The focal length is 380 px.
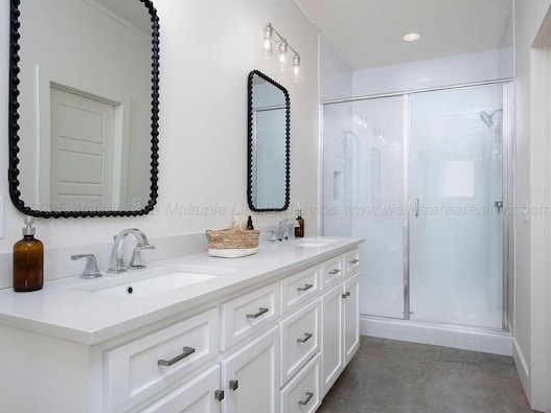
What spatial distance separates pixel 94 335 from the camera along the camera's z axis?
0.70m

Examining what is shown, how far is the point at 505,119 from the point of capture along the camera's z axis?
3003 mm

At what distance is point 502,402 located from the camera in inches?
83.4

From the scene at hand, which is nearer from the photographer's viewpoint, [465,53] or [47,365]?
[47,365]

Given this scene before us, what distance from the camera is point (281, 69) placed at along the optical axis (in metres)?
2.60

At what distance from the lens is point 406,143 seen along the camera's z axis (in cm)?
343

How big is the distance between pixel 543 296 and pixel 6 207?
244 cm

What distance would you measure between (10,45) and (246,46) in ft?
4.40

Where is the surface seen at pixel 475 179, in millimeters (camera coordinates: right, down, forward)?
(1735, -236, 3260)

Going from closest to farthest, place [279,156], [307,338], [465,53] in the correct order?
[307,338], [279,156], [465,53]

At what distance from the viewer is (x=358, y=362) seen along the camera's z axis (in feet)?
8.77

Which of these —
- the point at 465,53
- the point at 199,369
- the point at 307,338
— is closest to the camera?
the point at 199,369

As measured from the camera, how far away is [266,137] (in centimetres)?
241

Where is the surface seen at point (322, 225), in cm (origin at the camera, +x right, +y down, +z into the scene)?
(43, 17, 341)

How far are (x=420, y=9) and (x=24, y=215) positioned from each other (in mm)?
2983

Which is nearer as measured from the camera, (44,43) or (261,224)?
(44,43)

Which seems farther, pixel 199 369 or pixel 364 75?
pixel 364 75

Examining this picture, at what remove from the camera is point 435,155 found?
341 cm

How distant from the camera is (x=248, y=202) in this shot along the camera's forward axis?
7.25 feet

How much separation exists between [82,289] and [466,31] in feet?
11.5

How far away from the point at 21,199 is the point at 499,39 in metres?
3.82

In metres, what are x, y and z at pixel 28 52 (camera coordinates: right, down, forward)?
(-0.70, -0.44, 1.10)

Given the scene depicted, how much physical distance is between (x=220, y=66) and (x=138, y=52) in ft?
1.84
